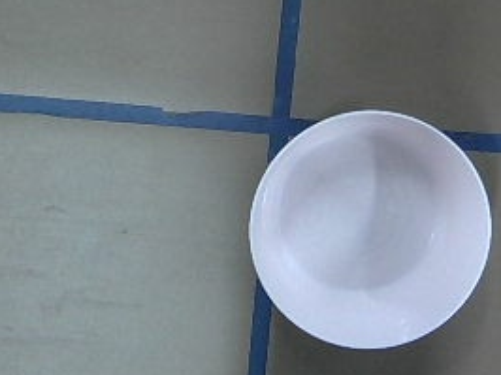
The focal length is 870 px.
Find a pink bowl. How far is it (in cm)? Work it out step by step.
Position in the image: (370, 227)
Opposite edges: (249, 229), (492, 229)
Apparent size = 492 - 249 = 243 px
Real size ≈ 12.1 cm
Depth = focal length * real size / apparent size = 870 * 12.1 / 243 = 43.3 cm
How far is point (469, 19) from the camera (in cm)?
46.6
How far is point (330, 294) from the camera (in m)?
0.470
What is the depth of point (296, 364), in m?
0.481
